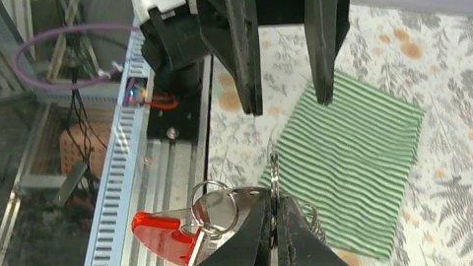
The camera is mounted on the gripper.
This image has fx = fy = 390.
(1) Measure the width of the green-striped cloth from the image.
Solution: 19.1 cm.
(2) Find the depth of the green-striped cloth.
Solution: 56.0 cm.
